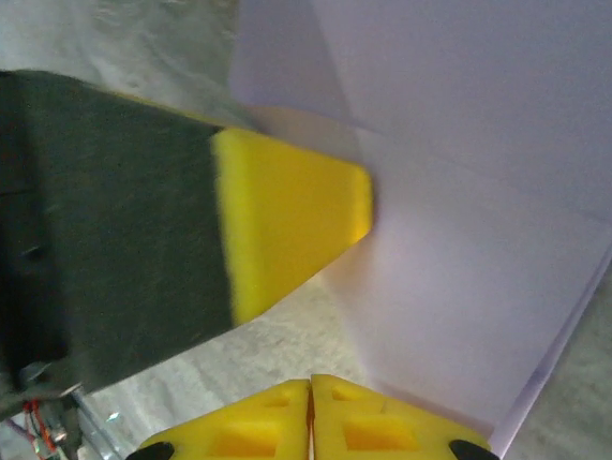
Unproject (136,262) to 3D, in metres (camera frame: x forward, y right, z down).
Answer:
(0.072, -0.029, 0.006)

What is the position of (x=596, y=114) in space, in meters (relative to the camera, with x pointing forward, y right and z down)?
(0.067, 0.047, -0.019)

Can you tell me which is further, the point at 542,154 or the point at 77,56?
the point at 77,56

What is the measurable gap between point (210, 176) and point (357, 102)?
1.69 inches

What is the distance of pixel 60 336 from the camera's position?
85mm

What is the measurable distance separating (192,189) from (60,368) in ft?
0.156

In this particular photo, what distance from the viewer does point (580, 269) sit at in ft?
0.241

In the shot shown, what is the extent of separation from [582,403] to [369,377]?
50mm

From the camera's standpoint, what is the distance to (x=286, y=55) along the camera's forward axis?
0.107m

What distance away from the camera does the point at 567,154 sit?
0.233 ft

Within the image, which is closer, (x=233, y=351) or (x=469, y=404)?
(x=469, y=404)

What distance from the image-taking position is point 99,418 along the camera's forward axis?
29.2 cm

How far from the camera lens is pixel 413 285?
0.097 m

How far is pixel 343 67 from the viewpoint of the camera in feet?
0.316

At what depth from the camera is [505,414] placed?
3.50 inches

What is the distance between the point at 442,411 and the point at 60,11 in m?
0.215

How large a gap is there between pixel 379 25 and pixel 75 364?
89 millimetres

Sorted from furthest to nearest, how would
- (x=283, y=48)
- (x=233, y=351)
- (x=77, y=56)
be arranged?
(x=77, y=56) > (x=233, y=351) > (x=283, y=48)

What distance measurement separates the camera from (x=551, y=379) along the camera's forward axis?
8.1 centimetres

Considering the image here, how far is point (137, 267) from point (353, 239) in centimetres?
4.4

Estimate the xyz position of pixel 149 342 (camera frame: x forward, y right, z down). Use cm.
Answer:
(7.5, -2.8, 2.0)

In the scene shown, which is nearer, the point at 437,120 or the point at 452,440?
the point at 452,440

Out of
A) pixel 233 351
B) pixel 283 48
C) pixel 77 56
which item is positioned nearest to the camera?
pixel 283 48
